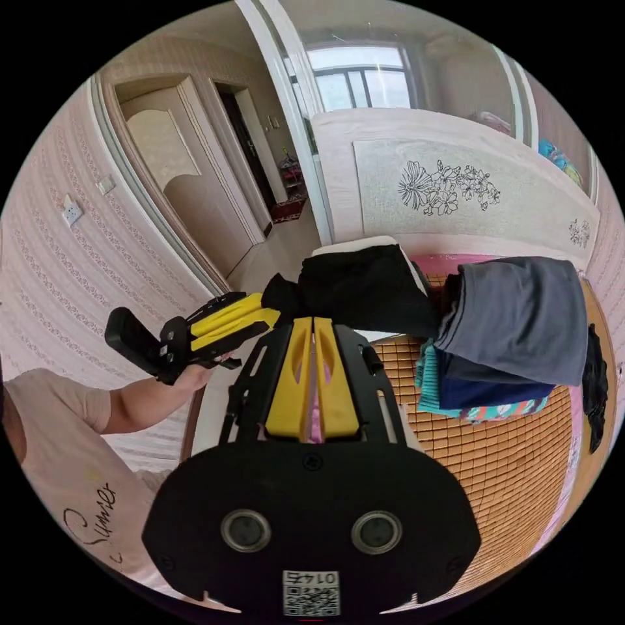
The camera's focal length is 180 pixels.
the surface at (362,415) camera range (mm) ... 61
range to the surface at (254,396) (mm) ... 68
closest to lens, the surface at (296,411) or the surface at (297,482) ... surface at (297,482)
depth reading for the surface at (291,408) (mm) ... 65
the surface at (332,438) distance from viewpoint (mm) ... 57
range to the surface at (378,454) (mm) ... 44
